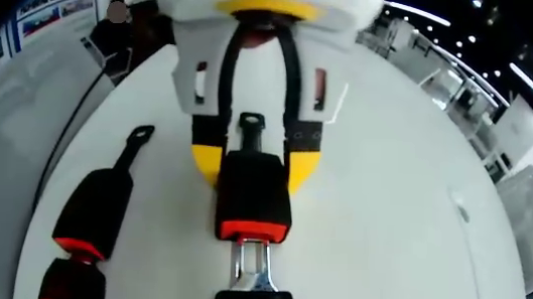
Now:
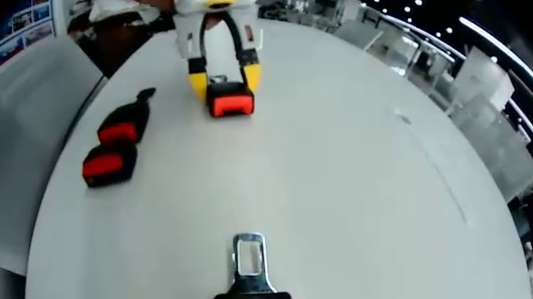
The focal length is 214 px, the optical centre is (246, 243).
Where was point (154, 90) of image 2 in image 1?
[152, 131]
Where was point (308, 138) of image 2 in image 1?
[353, 291]
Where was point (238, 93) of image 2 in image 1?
[267, 208]
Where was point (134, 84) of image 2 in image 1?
[136, 108]
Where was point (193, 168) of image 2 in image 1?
out of view
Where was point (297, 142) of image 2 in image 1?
out of view
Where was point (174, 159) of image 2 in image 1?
out of view
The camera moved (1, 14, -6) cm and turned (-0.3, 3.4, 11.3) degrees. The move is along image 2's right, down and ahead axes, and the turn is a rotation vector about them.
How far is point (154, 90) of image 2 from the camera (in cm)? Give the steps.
Match in image 1: (152, 131)
Lens distortion: too large to triangulate
Estimated depth ≈ 24.2 cm
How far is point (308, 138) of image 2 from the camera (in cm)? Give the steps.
Match in image 1: (353, 291)
Lens distortion: too large to triangulate
Estimated depth ≈ 21.4 cm
